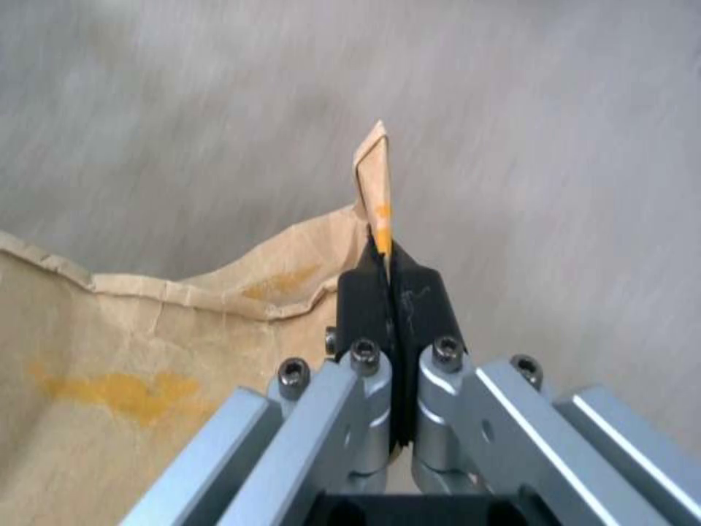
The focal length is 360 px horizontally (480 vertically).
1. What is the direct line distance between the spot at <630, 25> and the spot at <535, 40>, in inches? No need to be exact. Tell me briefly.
Best guess: 16in.
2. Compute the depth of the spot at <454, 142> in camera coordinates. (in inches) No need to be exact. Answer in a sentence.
The depth is 29in.
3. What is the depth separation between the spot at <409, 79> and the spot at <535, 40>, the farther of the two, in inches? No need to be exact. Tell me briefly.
7in farther.
